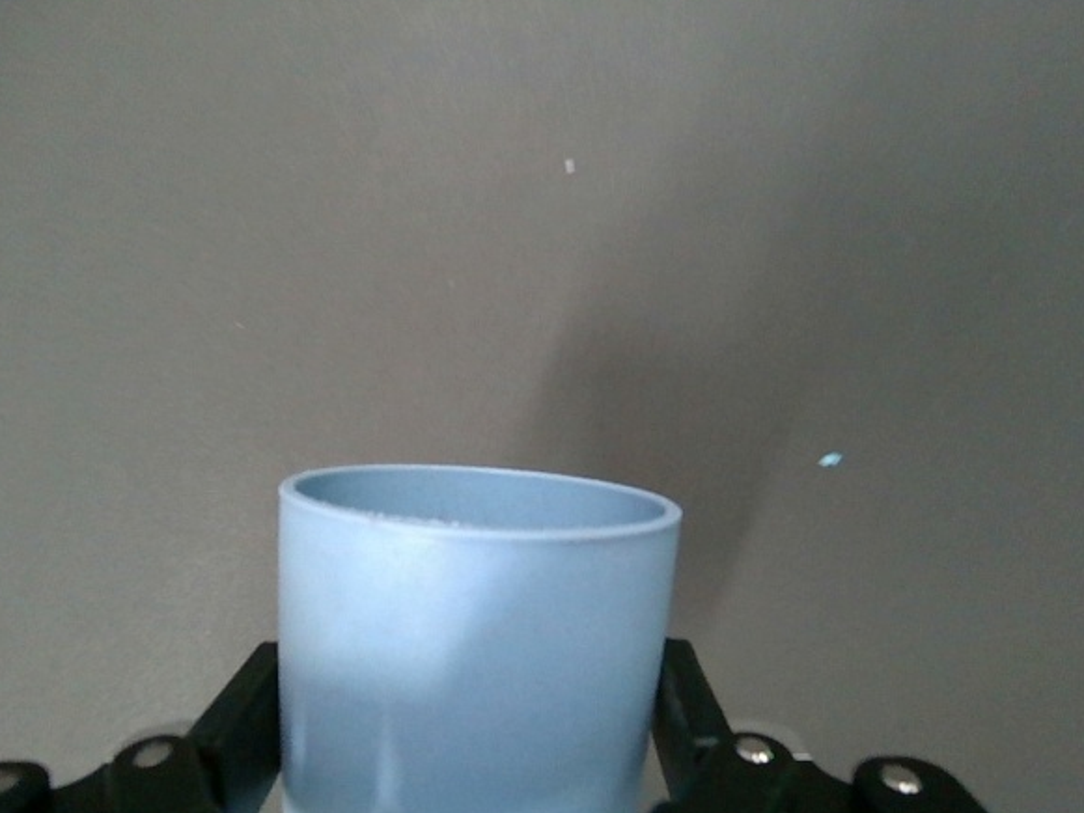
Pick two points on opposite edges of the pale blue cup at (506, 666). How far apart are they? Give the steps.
True size ≈ 6.6 cm
Endpoints: (280, 666), (657, 666)
Size in pixels = 657 − 280 = 377 px
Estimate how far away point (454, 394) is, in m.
0.28
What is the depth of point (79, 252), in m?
0.28
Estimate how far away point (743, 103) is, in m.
0.28
